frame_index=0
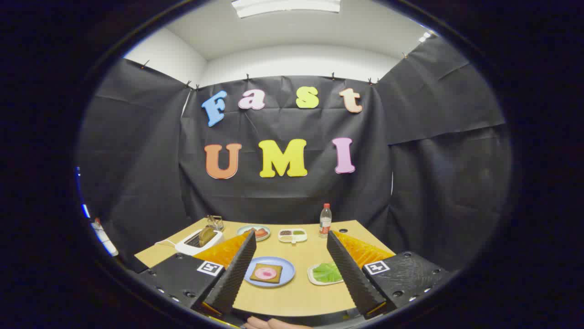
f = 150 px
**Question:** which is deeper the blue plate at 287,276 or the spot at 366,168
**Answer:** The spot at 366,168

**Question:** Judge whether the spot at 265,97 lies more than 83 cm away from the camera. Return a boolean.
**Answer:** True

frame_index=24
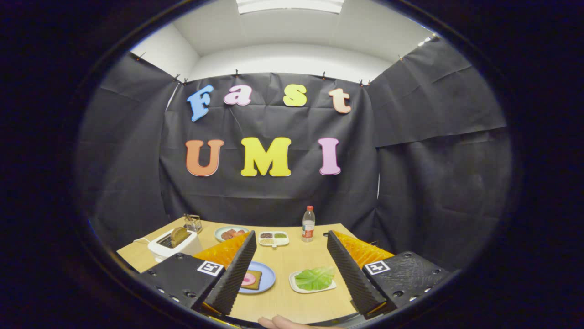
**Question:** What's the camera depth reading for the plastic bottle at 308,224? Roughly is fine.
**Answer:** About 67 cm

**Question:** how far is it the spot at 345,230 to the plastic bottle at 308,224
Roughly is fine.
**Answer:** About 29 cm

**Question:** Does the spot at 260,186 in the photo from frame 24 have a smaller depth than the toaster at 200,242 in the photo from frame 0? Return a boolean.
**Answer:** False

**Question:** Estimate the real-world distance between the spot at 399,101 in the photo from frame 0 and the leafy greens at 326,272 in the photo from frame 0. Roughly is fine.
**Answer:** About 130 cm

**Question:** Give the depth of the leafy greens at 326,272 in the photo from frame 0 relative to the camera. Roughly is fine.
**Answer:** About 41 cm

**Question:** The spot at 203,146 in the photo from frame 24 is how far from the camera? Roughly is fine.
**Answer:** About 93 cm

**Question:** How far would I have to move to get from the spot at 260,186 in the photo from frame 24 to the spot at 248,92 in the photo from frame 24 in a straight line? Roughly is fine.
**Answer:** About 85 cm

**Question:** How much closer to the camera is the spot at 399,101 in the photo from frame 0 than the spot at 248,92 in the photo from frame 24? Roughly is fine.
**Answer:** 20 cm

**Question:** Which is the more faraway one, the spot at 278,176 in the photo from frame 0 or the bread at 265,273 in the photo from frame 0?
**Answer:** The spot at 278,176 in the photo from frame 0

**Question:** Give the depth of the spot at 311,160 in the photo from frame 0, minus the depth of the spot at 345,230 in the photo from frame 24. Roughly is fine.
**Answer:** 31 cm

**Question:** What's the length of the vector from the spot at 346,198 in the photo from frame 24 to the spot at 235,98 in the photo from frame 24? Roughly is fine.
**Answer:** About 125 cm

